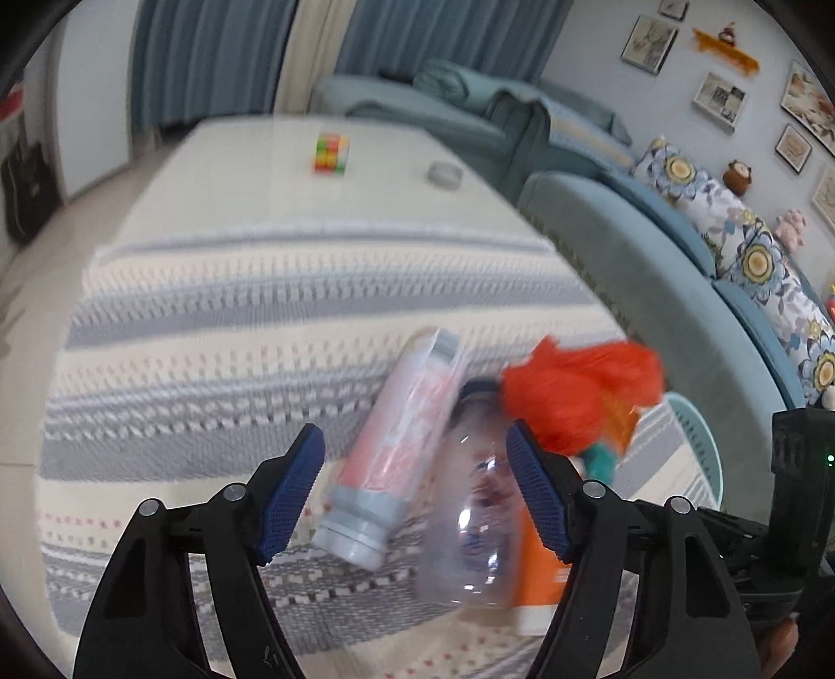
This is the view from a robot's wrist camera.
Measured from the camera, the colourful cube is 44 centimetres away.
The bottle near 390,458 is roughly 4 centimetres across.
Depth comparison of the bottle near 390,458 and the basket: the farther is the basket.
